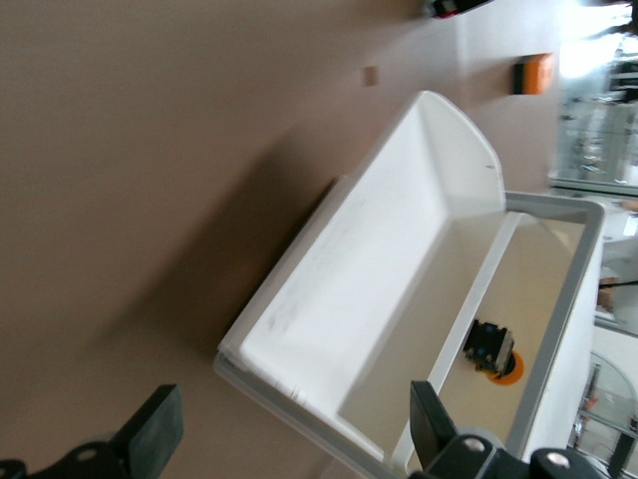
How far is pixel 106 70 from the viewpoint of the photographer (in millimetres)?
278

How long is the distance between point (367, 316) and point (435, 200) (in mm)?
142

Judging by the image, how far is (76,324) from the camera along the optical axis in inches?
11.67

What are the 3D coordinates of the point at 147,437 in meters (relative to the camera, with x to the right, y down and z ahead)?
(-0.055, 0.061, 0.121)

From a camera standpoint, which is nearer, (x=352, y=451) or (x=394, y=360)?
(x=352, y=451)

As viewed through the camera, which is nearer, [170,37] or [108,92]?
[108,92]

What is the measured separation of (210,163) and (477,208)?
0.27m

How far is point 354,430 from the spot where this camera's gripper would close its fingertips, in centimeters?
18.1

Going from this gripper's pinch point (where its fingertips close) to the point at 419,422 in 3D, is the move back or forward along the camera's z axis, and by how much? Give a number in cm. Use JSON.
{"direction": "back", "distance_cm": 3.1}

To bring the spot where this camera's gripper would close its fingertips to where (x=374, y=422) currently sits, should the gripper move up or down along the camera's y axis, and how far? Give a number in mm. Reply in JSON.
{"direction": "down", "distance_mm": 92}

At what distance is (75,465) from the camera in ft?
0.32

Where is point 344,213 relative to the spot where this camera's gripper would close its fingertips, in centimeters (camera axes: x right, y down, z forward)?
(2.8, -8.7, 15.1)

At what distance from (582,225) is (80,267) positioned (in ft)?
1.36

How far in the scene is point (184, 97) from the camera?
32.6cm

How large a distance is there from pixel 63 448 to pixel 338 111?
1.424 ft

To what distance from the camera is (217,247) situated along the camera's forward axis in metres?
0.38

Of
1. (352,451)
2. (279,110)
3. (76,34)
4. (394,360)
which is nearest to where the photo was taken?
(76,34)

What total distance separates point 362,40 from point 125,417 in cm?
49.1

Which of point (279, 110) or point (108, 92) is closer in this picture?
point (108, 92)

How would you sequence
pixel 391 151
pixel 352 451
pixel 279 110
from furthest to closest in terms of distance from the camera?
1. pixel 279 110
2. pixel 391 151
3. pixel 352 451

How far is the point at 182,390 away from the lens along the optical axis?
38.4 centimetres

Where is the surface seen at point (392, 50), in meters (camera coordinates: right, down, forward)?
(0.098, -0.269, 0.536)

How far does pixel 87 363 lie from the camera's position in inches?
12.16

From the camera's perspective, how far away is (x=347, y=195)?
31.1cm

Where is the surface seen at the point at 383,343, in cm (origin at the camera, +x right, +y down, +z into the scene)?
(5.9, 9.6, 37.2)

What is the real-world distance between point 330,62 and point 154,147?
9.45 inches

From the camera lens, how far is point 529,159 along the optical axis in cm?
117.5
